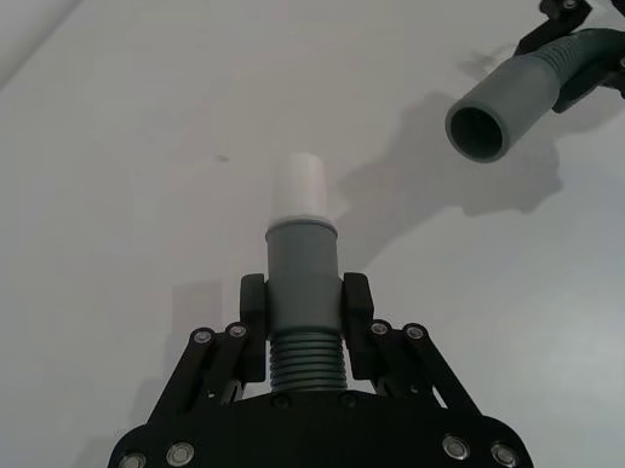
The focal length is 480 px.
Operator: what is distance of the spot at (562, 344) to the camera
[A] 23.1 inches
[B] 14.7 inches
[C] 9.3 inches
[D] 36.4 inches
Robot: [C] 9.3 inches
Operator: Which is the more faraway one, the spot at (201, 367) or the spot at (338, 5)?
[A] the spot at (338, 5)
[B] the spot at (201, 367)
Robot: [A] the spot at (338, 5)
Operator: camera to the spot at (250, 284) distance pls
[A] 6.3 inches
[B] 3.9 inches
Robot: [A] 6.3 inches
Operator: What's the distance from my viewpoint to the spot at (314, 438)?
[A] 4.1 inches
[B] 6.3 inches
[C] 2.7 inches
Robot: [A] 4.1 inches
